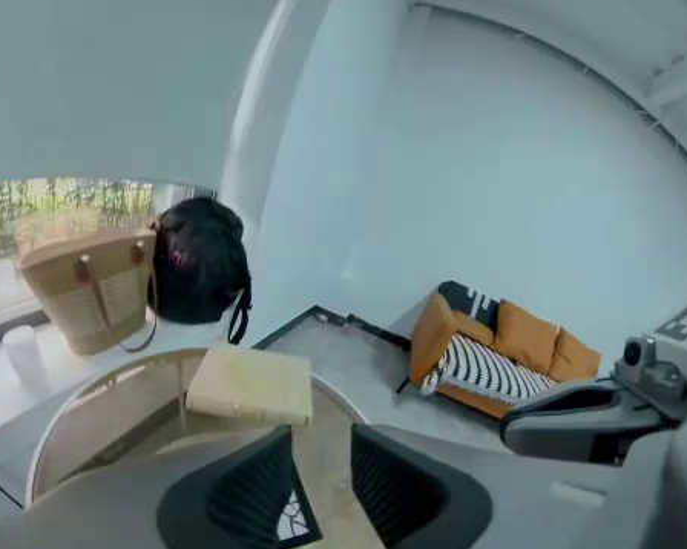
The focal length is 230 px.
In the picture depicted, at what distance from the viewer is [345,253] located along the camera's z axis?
5.838 ft

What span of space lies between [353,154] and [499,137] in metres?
1.02

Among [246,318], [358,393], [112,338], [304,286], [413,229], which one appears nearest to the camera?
[112,338]

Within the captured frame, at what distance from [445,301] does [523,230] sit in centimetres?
77.5

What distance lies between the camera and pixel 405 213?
1.63m

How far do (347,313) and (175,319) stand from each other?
55.55 inches

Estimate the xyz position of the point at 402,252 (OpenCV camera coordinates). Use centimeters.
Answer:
(42.8, -16.7, 168.3)

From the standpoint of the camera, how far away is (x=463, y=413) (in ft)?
3.90

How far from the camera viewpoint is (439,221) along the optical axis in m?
1.58

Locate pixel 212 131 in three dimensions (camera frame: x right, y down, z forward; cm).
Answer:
(-42.9, -50.6, 67.7)

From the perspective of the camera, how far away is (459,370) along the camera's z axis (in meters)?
1.03

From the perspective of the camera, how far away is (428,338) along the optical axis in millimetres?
1170

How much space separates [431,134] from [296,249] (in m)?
1.24

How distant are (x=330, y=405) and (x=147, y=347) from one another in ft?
1.66

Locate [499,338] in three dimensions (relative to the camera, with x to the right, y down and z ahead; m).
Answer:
(1.026, 0.380, 1.329)

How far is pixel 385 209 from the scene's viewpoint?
1661 millimetres

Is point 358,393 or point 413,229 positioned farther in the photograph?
point 413,229

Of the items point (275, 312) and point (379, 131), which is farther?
point (379, 131)

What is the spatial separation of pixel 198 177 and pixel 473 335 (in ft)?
5.47

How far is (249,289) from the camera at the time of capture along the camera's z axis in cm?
71.8

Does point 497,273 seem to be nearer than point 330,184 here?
No

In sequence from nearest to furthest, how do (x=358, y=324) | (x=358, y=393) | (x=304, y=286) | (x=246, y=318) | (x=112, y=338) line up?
(x=112, y=338) < (x=246, y=318) < (x=358, y=393) < (x=304, y=286) < (x=358, y=324)

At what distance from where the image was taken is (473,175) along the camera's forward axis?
146.9cm
